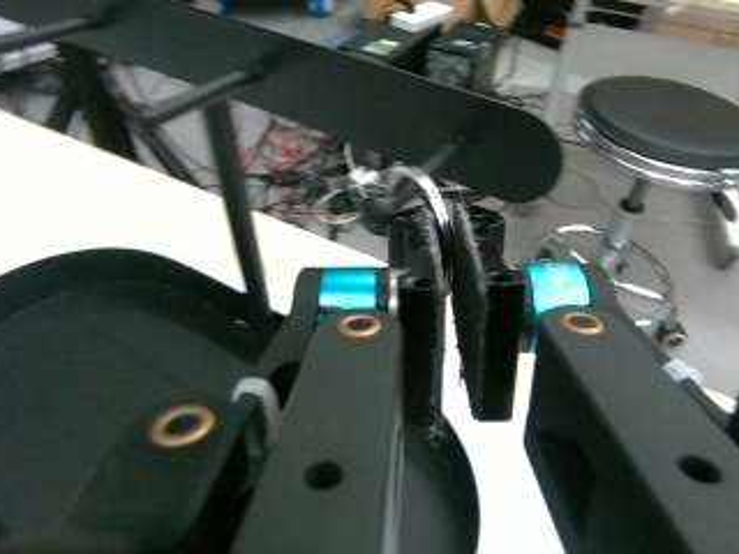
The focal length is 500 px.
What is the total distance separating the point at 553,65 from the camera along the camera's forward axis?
2.193m

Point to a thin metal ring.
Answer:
(435, 208)

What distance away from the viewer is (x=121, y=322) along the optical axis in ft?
1.015

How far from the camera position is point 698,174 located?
0.744 m

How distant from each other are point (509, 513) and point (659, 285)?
1224 mm

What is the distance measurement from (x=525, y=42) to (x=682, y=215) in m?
1.319

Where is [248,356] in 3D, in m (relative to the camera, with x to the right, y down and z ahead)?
(-0.069, 0.046, 0.293)

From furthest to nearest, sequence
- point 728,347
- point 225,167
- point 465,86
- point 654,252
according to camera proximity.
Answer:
1. point 465,86
2. point 654,252
3. point 728,347
4. point 225,167

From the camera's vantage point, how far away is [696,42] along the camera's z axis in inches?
54.58

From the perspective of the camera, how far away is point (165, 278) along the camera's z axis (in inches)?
12.38

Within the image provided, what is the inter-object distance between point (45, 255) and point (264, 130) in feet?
4.780

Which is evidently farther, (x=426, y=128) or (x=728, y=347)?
(x=728, y=347)

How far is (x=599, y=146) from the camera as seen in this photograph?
80.8 cm

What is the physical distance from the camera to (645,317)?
1149 millimetres

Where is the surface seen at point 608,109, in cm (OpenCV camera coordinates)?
(40.4, -28.3, 82.0)

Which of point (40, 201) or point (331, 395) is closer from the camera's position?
point (331, 395)

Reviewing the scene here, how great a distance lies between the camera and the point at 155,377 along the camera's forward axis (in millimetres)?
284

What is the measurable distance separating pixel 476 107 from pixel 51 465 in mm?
254
